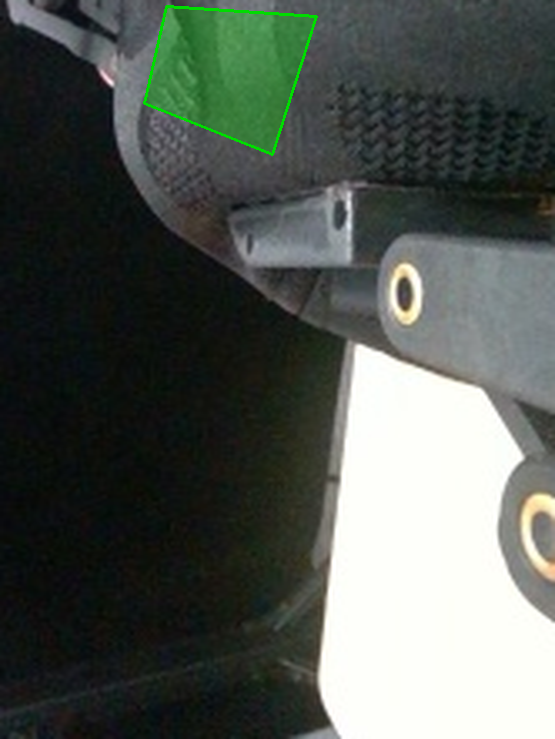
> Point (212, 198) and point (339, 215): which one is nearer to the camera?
Point (339, 215)
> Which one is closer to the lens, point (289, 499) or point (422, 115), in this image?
Point (422, 115)
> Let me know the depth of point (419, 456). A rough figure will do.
52 cm
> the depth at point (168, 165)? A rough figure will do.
11 cm
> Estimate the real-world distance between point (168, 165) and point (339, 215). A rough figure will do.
4 cm
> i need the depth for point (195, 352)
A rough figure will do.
106 cm
